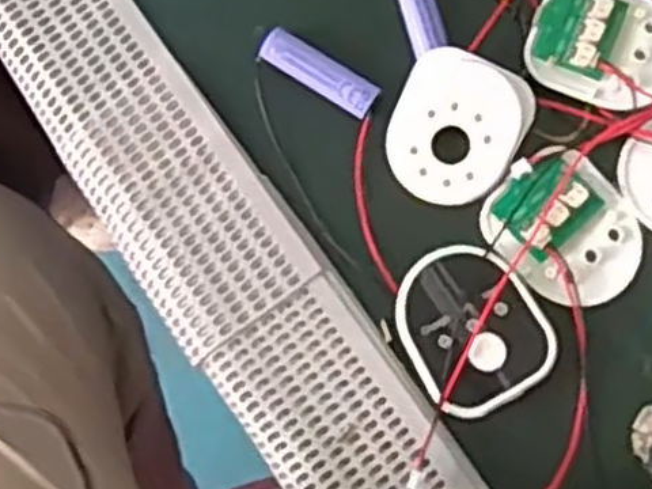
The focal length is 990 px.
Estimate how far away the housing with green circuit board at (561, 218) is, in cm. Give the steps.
Opposite edges: (511, 168), (626, 289)
Actual span ≈ 6.3 cm
Span in the image = √((626 - 511)² + (289 - 168)²) = 167 px
Depth = focal length × actual span / span in the image = 990 × 6.3 / 167 = 37.3 cm
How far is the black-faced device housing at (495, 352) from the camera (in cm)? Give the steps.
Opposite edges: (426, 254), (514, 401)
Actual span ≈ 6.4 cm
Span in the image = √((514 - 426)² + (401 - 254)²) = 171 px
Depth = focal length × actual span / span in the image = 990 × 6.4 / 171 = 37.1 cm
